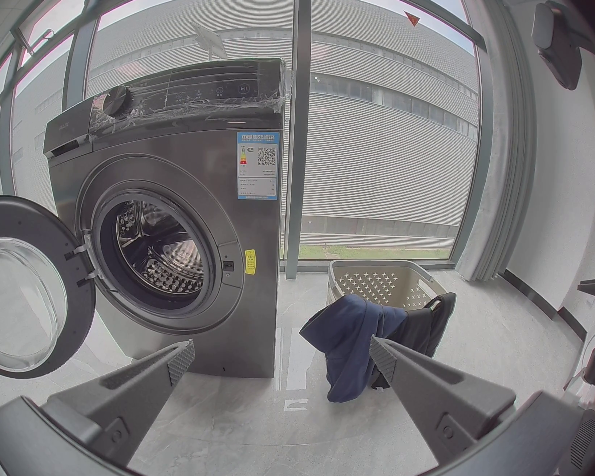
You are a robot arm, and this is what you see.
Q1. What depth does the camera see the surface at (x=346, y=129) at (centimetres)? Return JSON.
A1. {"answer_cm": 99.3}

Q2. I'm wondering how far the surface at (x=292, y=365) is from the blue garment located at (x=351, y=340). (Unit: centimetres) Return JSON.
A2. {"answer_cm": 32.6}

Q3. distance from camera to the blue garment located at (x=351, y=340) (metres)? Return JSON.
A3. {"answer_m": 0.430}

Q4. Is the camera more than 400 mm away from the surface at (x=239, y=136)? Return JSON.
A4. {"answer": false}

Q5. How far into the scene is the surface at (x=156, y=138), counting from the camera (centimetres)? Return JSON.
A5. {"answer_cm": 24.7}

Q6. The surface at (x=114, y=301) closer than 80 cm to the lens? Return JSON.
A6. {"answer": true}

